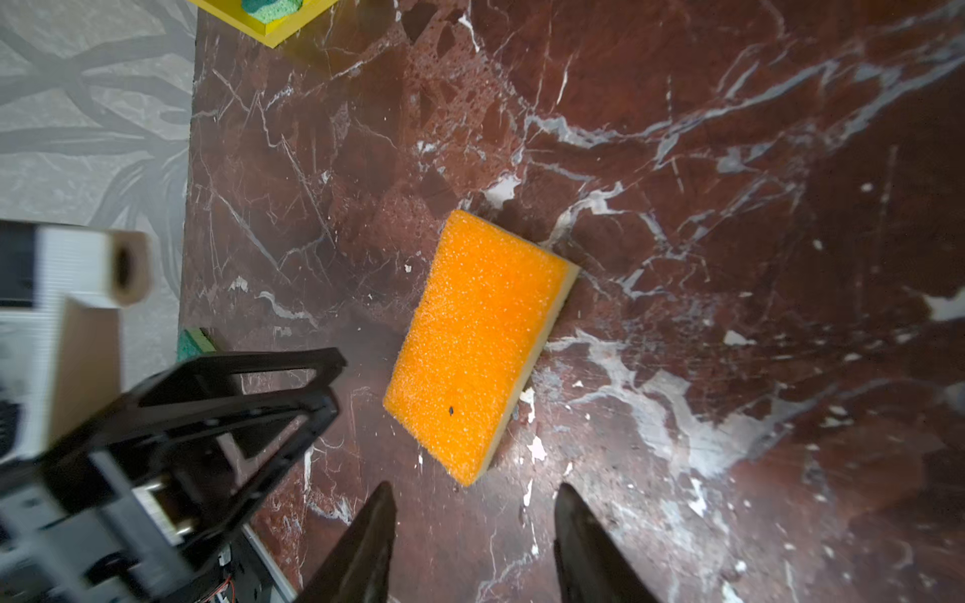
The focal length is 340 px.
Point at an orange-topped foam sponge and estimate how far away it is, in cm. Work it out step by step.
Position in the image: (497, 285)
Opposite edges: (421, 443), (517, 236)
Apparent span = √((517 − 421)² + (443 − 236)²) = 228 px
Real span ≈ 11.6 cm
Distance = focal length × real span / apparent span = 340 × 11.6 / 228 = 17.3 cm
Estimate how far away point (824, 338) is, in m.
0.11
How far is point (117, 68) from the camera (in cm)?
46.8
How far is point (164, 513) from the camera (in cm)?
12.9
